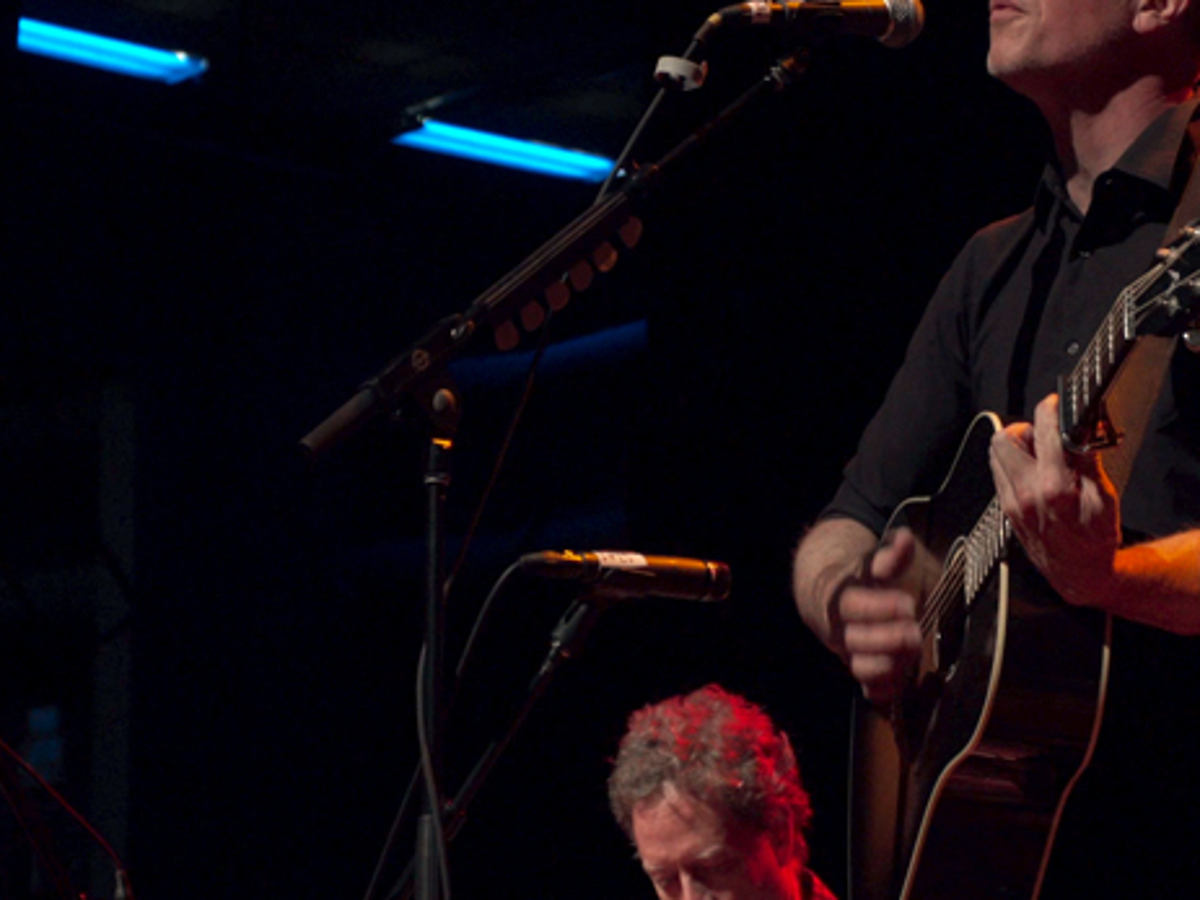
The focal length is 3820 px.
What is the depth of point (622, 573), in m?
4.71
